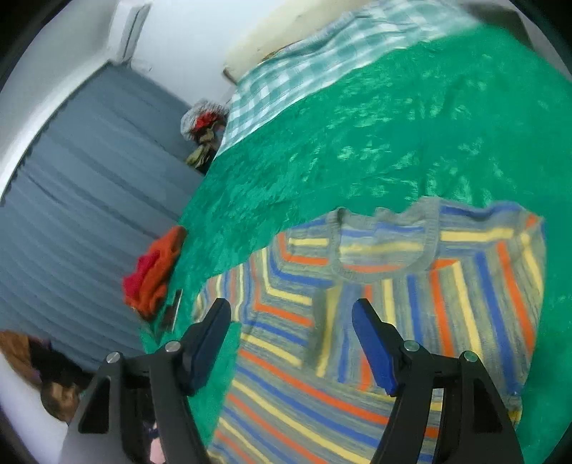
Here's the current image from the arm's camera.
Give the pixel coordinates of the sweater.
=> (336,333)
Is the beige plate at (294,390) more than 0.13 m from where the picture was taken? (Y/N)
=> not in view
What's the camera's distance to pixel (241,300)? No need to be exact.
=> ~0.40 m
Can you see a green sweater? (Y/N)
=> N
